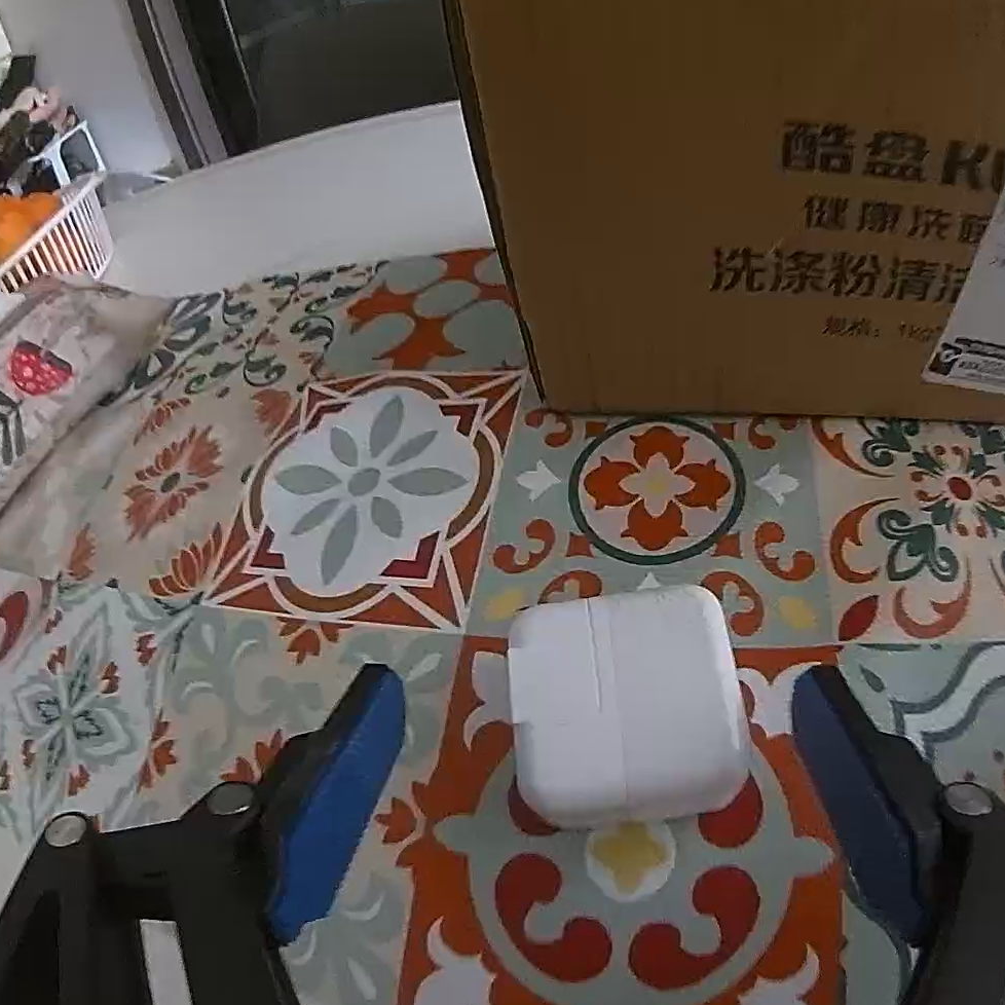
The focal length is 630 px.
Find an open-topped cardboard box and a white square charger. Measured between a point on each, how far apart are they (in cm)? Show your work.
Open-topped cardboard box: pixel (656, 69), depth ≈ 10.8 cm
White square charger: pixel (627, 716), depth ≈ 11.3 cm
Gap across the image ≈ 13.0 cm
Depth gap = 11.3 − 10.8 = 0.5 cm
Total distance = √(gap across the image² + depth gap²) = √(13.0² + 0.5²) = 13.0 cm
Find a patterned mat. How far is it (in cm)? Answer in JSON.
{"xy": [368, 490], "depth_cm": 19.4}
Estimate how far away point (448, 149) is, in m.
0.387
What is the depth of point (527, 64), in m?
0.109
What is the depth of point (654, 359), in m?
0.177
